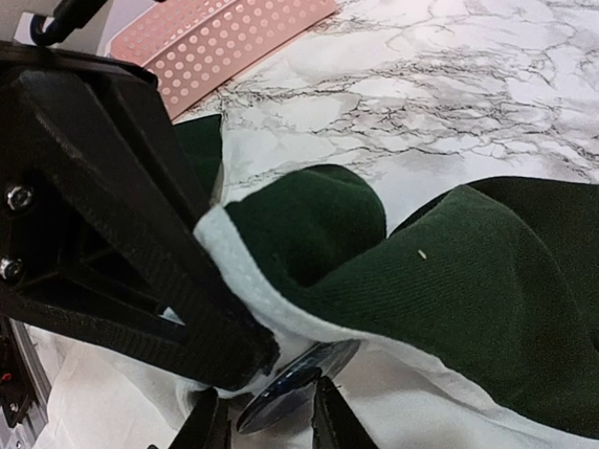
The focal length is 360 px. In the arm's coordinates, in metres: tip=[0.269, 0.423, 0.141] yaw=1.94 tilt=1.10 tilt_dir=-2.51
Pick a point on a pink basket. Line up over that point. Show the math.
Pink basket: pixel (244, 6)
Spot straight below the gripper: (269, 393)
Gap right in the image ≈ -0.039 m
Gap up in the image ≈ 0.358 m
Image right, in the arm's axes = (cos(yaw), sin(yaw)) = (cos(1.94), sin(1.94)) = (-0.361, 0.933)
Image up, in the arm's axes = (-sin(yaw), cos(yaw)) = (-0.933, -0.361)
Move = gap right × image right + gap up × image up = -0.039 × (-0.361, 0.933) + 0.358 × (-0.933, -0.361) = (-0.320, -0.166) m
Target = tip + move = (0.269, 0.423) + (-0.320, -0.166) = (-0.051, 0.257) m
Length of the move = √((-0.320)² + (-0.166)²) = 0.360 m
Lined up before the move (within 0.02 m)? 0.360 ≥ 0.02, so no
